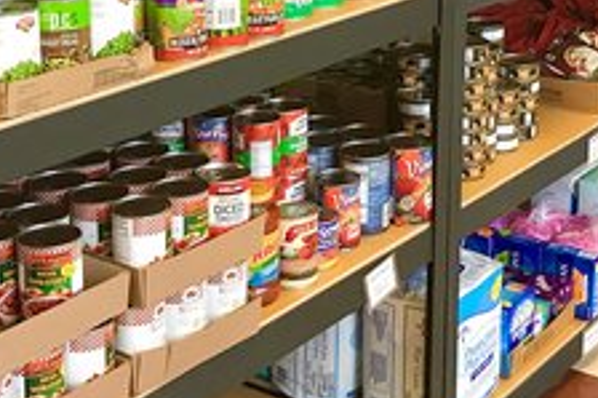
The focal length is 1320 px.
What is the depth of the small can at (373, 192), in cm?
222.5
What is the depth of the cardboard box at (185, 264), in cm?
174.5
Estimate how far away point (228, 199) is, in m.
1.870
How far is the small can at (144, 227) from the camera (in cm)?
169.1
